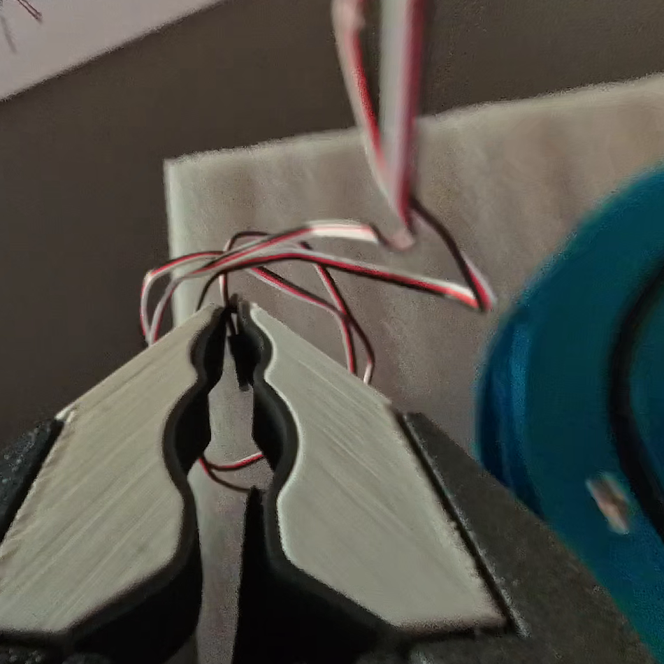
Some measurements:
Query: Estimate depth: pixel (525,645).
Options: 0.096 m | 0.043 m | 0.064 m | 0.029 m
Result: 0.064 m
Query: Which one is farther, camera-wise: pixel (521,646) or pixel (7,51)?
Options: pixel (521,646) | pixel (7,51)
Result: pixel (7,51)
Query: Which is the far one, pixel (495,313) or pixel (561,369)?
Options: pixel (561,369) | pixel (495,313)
Result: pixel (495,313)
